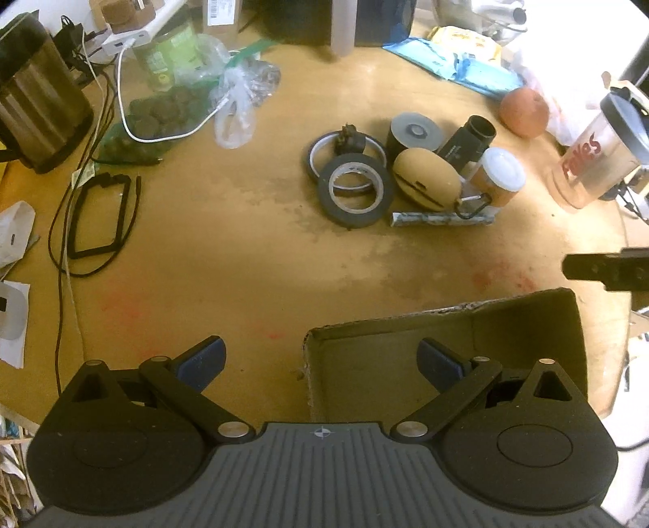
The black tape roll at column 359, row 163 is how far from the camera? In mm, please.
278 millimeters
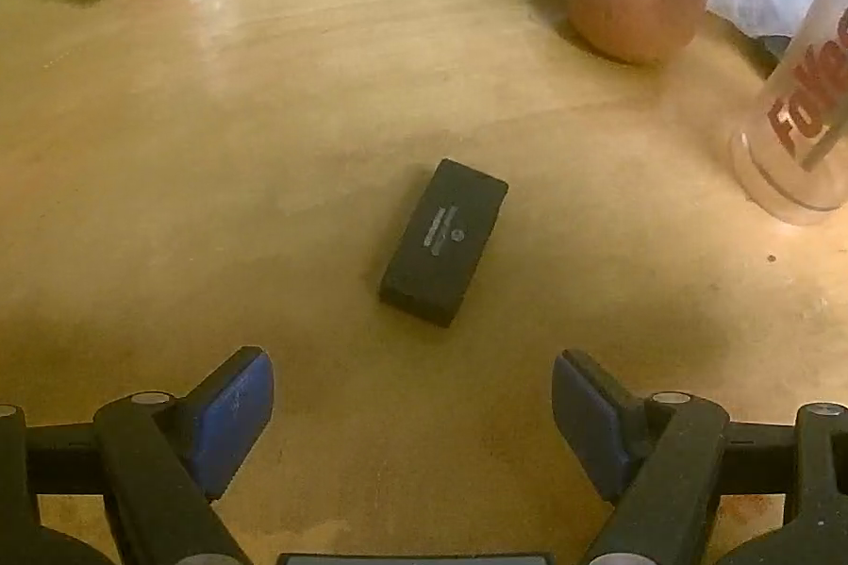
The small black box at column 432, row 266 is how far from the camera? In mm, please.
272 millimeters
